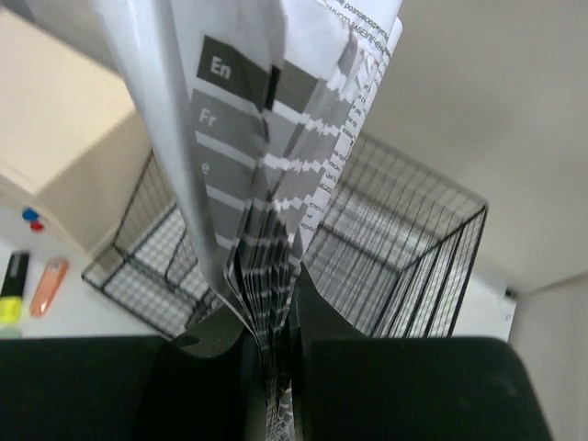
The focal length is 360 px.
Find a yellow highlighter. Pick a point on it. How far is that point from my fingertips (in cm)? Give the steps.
Where the fingertips would meet: at (283, 270), depth ≈ 14.9 cm
Yellow highlighter: at (15, 279), depth ≈ 52.1 cm
Ahead = object depth - fingertip depth = 52.1 - 14.9 = 37.2 cm
Right of the fingertips ≈ -40.3 cm
Down from the fingertips ≈ 6.3 cm
Straight-line distance = √(ahead² + right² + down²) = √(37.2² + (-40.3)² + 6.3²) = 55.2 cm
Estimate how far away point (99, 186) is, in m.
0.431
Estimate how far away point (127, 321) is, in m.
0.535
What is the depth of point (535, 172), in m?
0.464
